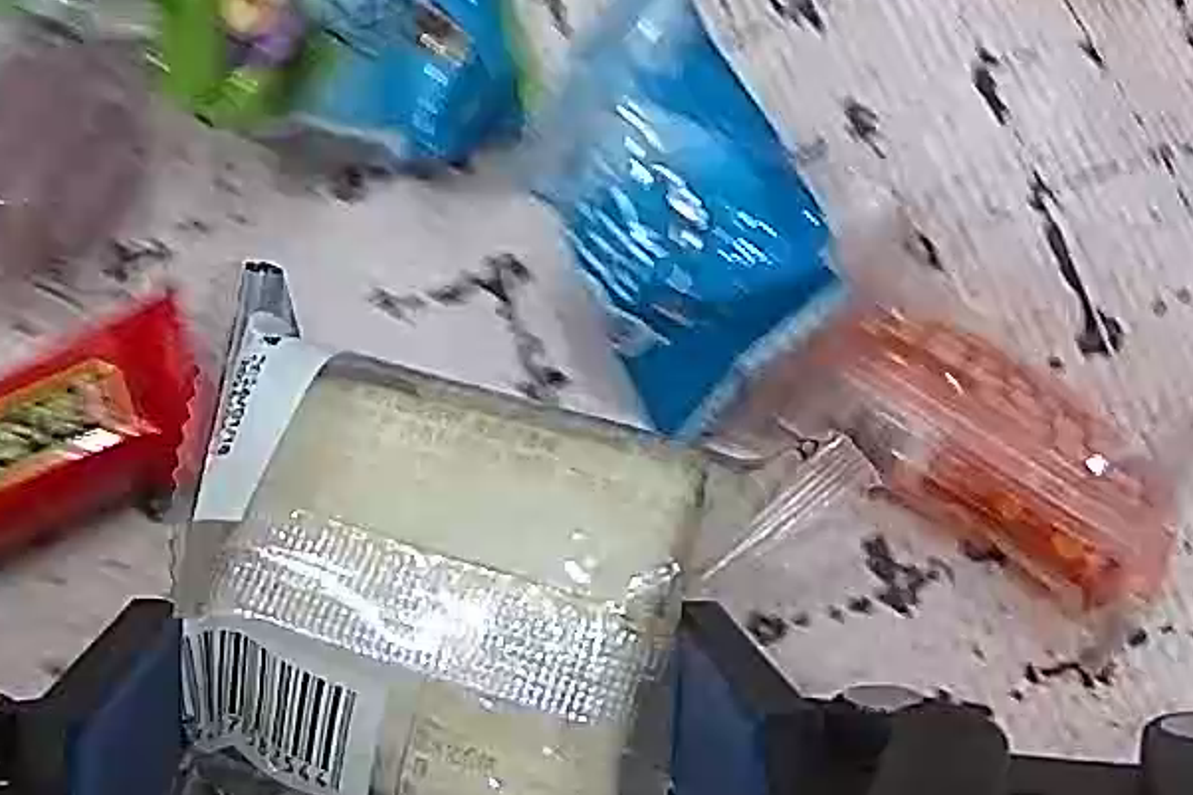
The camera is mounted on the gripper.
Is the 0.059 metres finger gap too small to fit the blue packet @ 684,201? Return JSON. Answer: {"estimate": false}
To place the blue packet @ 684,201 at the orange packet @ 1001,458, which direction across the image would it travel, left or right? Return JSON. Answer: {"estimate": "right"}
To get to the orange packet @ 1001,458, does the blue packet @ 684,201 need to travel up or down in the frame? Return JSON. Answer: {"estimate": "down"}
